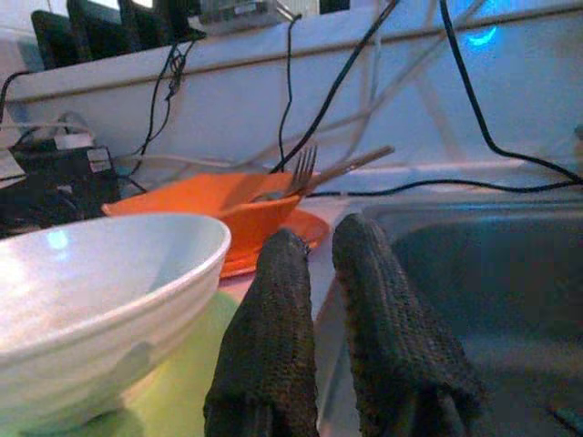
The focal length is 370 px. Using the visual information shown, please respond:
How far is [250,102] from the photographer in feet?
1.638

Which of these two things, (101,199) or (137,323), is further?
(101,199)

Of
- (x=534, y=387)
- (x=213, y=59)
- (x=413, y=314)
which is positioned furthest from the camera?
(x=213, y=59)

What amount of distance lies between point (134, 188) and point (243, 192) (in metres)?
0.255

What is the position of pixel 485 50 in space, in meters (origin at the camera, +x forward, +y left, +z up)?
(0.416, -0.220, 0.191)

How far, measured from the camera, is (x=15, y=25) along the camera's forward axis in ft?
2.012

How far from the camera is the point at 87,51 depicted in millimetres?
561

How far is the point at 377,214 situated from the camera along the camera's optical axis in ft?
1.368

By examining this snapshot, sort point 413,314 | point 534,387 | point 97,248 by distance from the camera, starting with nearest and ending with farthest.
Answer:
point 413,314 < point 97,248 < point 534,387

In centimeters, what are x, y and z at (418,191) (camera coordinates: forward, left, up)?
(47.2, -16.2, 3.4)

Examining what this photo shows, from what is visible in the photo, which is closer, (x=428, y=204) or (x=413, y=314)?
(x=413, y=314)

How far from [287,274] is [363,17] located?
1.388 feet

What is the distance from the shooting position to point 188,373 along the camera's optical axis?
18.1 centimetres

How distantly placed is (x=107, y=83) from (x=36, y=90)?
13.1 centimetres

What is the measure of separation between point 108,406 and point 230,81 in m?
0.437

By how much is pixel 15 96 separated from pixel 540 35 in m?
0.725

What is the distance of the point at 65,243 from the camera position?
223 millimetres

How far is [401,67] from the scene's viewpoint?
446 mm

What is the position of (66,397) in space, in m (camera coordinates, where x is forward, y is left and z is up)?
(0.128, 0.078, -0.062)

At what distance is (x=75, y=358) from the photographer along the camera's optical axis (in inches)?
4.65

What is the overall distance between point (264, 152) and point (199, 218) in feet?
1.014

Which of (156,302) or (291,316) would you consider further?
(156,302)

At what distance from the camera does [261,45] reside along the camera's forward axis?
0.457 m
